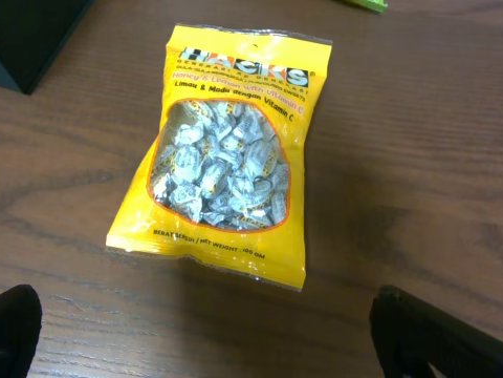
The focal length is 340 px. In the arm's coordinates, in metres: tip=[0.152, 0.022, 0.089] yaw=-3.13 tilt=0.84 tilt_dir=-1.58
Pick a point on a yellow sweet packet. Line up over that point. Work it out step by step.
Yellow sweet packet: pixel (213, 205)
Where the gripper would land: (200, 324)
Error right in the picture: about 0.006 m
Error up in the picture: about 0.060 m
Picture right, in the arm's axes = (cos(yaw), sin(yaw)) = (cos(-3.13), sin(-3.13)) = (-1.000, -0.012)
Picture up, in the arm's axes = (-sin(yaw), cos(yaw)) = (0.012, -1.000)
Move = error right * picture right + error up * picture up = 0.006 * (-1.000, -0.012) + 0.060 * (0.012, -1.000) = (-0.005, -0.060) m
New position = tip + move = (0.152, 0.022) + (-0.005, -0.060) = (0.147, -0.038) m
Length of the move = sqrt((-0.005)^2 + (-0.060)^2) = 0.060 m
Lined up to begin with (within 0.02 m)? 0.060 >= 0.02, so no
